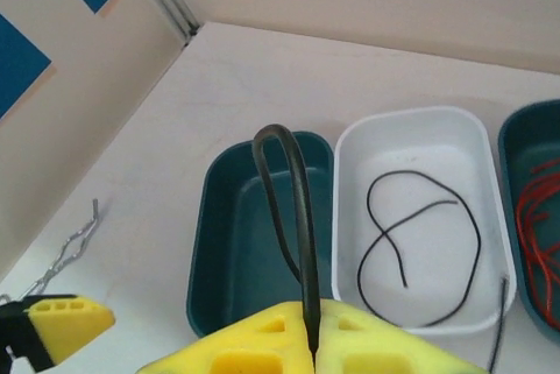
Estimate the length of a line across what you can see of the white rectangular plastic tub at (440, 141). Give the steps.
Physical size ≈ 16.3 cm
Edge pixels: (332, 234), (504, 214)
Size in pixels = √((504 − 332)² + (234 − 214)²) = 173 px
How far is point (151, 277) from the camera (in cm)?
58.9
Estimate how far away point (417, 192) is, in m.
0.529
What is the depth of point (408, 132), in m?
0.539
